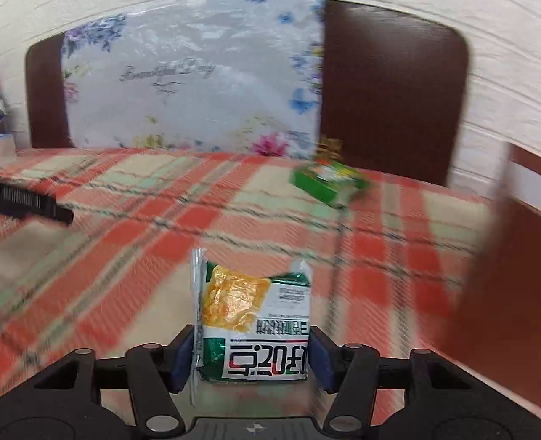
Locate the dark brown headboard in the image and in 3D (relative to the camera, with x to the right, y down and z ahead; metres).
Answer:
(392, 87), at (0.154, -0.172, 0.351)

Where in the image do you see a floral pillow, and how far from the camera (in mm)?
[190,83], 410 mm

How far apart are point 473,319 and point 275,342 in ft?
0.333

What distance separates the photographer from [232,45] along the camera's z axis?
1.225 feet

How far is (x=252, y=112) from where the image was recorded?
1.350 ft

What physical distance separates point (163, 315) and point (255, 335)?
8.5 centimetres

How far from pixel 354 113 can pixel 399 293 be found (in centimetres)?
26.2

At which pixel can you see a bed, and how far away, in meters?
(93, 264), 0.205 meters

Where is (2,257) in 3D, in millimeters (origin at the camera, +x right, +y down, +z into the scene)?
(-242, 25, 203)

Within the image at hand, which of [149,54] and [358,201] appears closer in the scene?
[358,201]

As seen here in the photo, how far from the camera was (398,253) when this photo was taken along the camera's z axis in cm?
23.8

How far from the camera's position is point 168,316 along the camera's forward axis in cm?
17.2

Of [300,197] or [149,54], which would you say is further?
[149,54]

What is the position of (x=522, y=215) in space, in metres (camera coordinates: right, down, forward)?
(0.102, -0.006, 0.096)

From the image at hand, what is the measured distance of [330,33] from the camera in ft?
1.115

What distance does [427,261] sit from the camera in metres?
0.230

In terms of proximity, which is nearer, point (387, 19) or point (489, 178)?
point (387, 19)

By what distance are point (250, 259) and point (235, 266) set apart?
0.043 feet

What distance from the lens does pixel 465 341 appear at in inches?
5.22

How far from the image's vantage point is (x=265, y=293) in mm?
118

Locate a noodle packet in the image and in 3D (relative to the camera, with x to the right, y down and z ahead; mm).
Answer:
[253, 318], at (-6, 37, 113)
